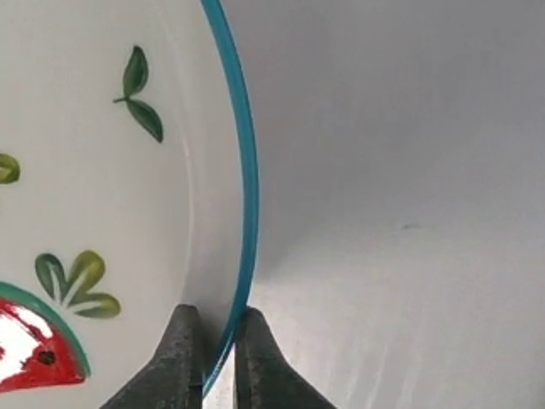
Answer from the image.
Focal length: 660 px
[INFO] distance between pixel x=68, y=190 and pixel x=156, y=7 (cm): 4.6
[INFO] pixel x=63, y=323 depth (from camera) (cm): 16.0
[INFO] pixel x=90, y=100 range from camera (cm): 13.6
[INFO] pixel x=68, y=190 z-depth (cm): 14.6
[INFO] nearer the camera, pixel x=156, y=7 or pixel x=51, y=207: pixel x=156, y=7
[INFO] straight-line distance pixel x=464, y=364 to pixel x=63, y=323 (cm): 9.9
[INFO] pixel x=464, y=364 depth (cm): 16.1
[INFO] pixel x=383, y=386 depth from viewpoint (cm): 16.6
